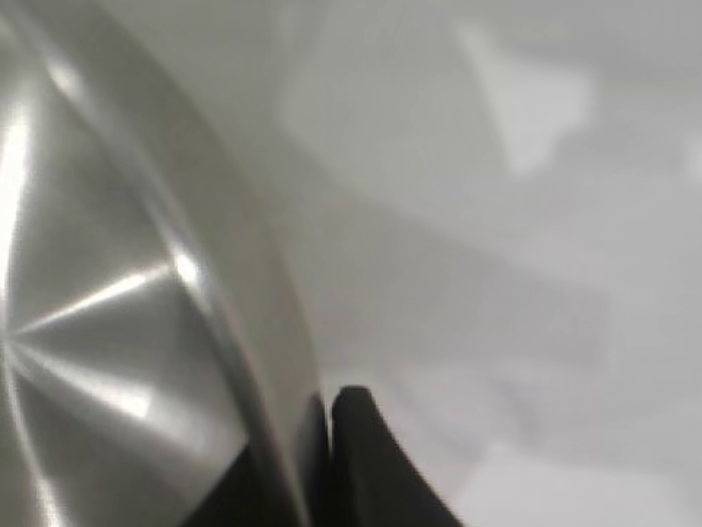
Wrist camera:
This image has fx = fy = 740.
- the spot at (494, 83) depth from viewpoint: 19.8 centimeters
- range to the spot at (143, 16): 23.2 centimeters
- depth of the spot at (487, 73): 19.8 centimeters
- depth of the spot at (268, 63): 22.0 centimeters
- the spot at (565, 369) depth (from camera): 20.8 centimeters
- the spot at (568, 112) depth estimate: 19.3 centimeters
